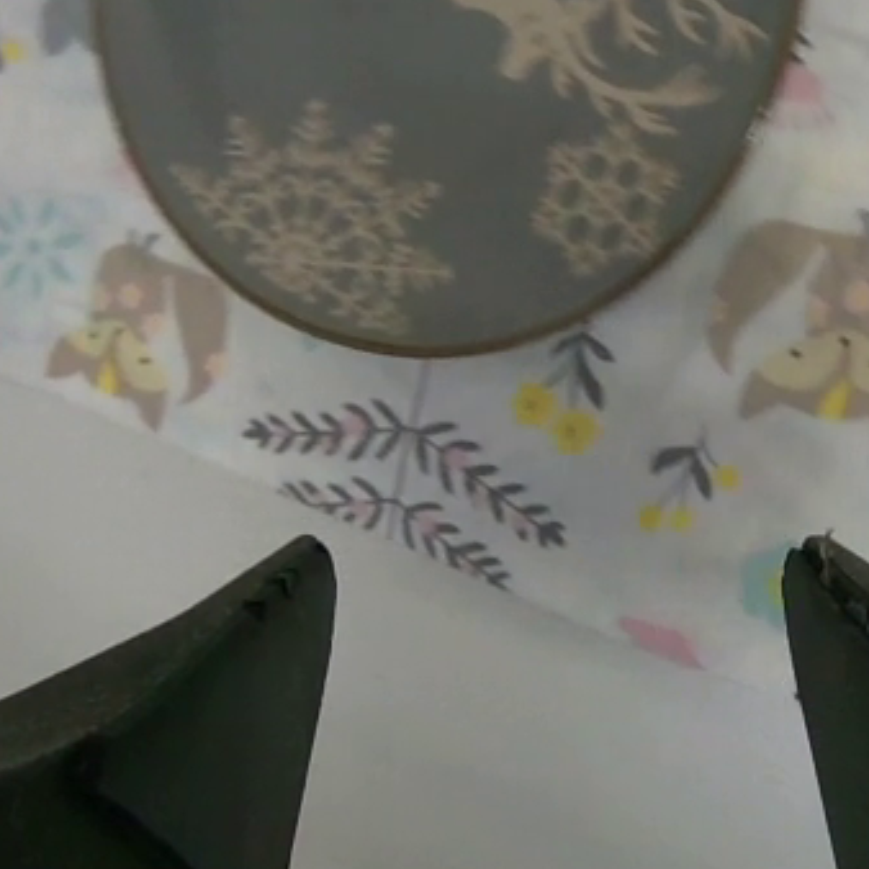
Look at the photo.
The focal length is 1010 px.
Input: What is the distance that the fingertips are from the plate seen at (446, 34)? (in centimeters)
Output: 19.5 cm
